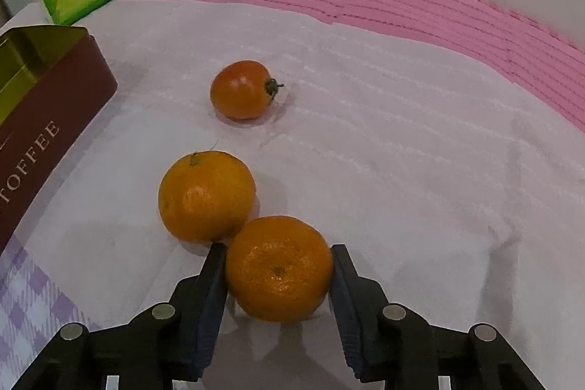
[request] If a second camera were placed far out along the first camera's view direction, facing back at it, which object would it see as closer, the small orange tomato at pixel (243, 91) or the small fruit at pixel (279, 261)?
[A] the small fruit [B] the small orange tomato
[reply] B
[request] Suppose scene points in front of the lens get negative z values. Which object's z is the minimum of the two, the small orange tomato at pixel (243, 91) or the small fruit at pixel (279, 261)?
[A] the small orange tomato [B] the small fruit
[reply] A
